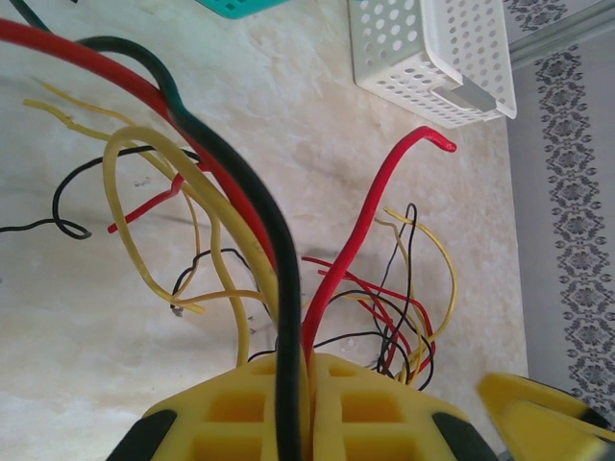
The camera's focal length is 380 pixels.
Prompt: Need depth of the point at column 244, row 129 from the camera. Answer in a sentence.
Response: The z-distance from the camera to the point at column 244, row 129 is 271 millimetres.

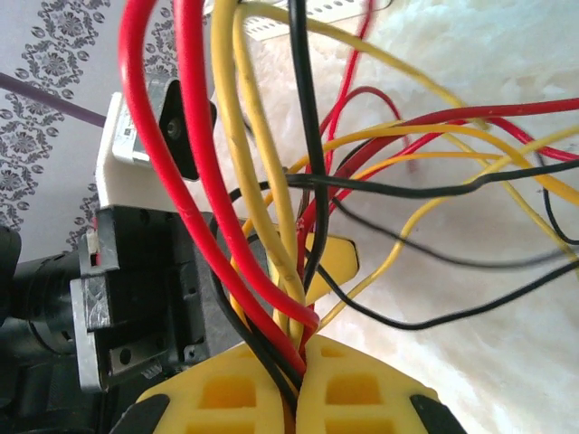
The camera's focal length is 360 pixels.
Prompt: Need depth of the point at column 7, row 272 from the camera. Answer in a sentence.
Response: The z-distance from the camera to the point at column 7, row 272 is 163 millimetres.

